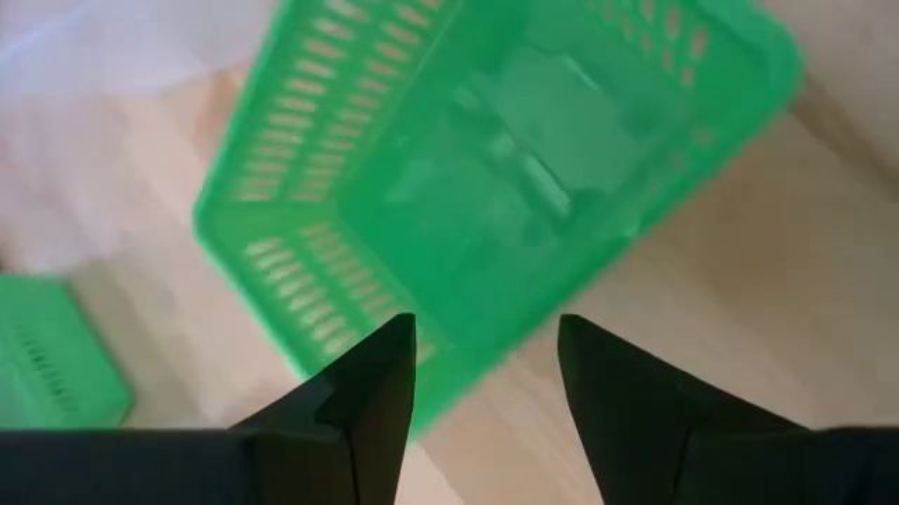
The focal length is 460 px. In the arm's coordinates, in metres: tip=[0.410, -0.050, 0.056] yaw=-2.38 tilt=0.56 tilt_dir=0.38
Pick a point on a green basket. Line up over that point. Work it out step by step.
Green basket: at (469, 138)
Going straight down, the gripper lands at: (570, 287)
Offset right in the image ≈ -0.038 m
Offset up in the image ≈ 0.054 m
Image right, in the arm's axes = (cos(yaw), sin(yaw)) = (cos(-2.38), sin(-2.38)) = (-0.724, -0.690)
Image up, in the arm's axes = (-sin(yaw), cos(yaw)) = (0.690, -0.724)
Move = offset right * image right + offset up * image up = -0.038 * (-0.724, -0.690) + 0.054 * (0.690, -0.724) = (0.065, -0.013) m
Target = tip + move = (0.410, -0.050) + (0.065, -0.013) = (0.475, -0.063) m
Length of the move = sqrt(0.065^2 + (-0.013)^2) = 0.066 m
Lined up before moving (within 0.02 m)? 0.066 >= 0.02, so no
